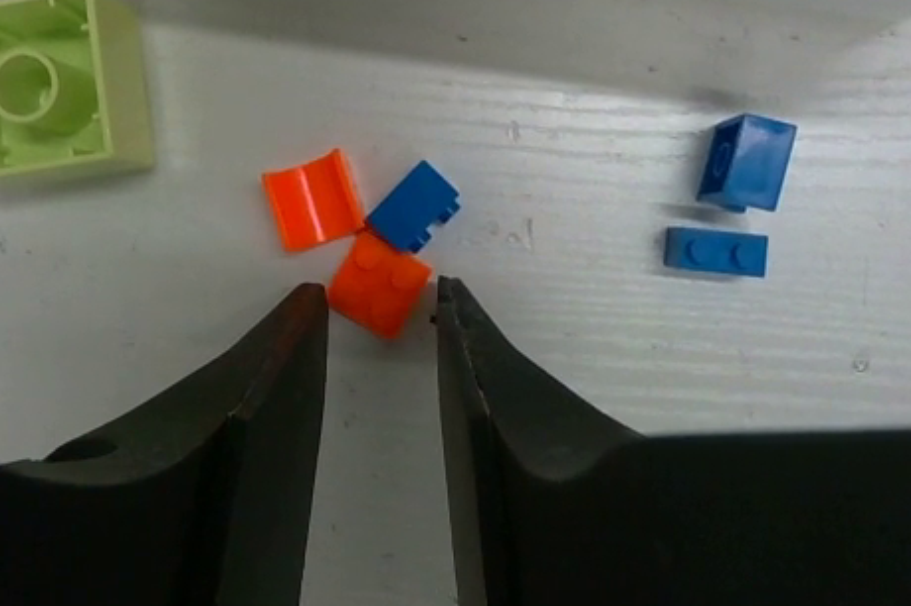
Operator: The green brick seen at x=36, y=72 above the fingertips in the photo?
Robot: Yes.
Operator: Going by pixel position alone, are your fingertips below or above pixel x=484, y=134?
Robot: Below.
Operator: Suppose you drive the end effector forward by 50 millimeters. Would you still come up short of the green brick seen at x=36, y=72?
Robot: No.
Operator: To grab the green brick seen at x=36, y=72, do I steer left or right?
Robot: Left.
